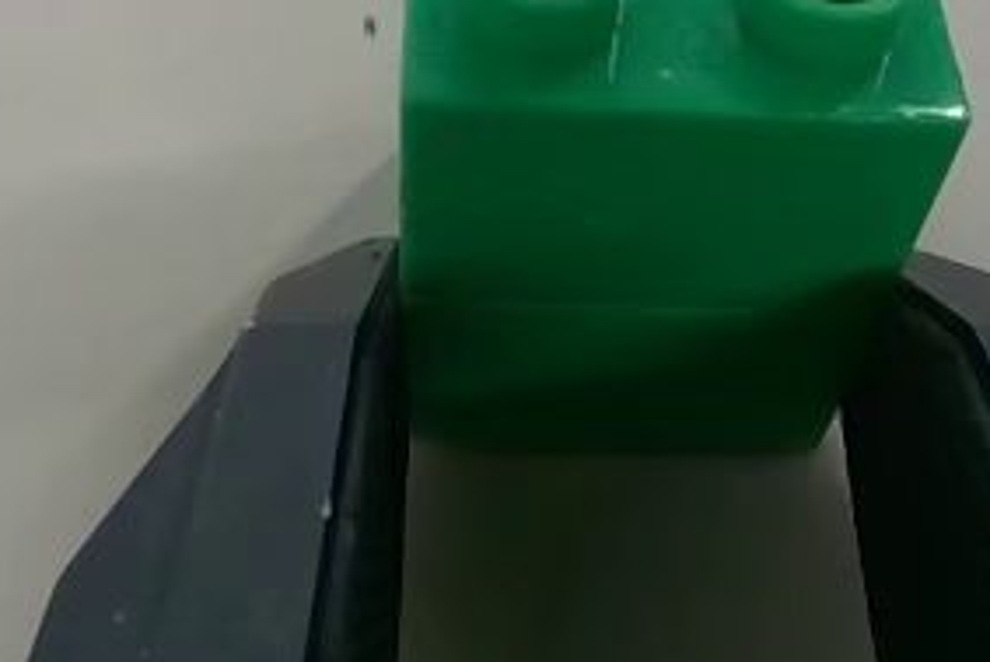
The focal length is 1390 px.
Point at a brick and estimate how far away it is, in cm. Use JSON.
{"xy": [669, 75], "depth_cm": 8.0}
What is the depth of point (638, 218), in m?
0.086
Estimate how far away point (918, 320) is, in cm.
8.7
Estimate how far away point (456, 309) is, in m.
0.095
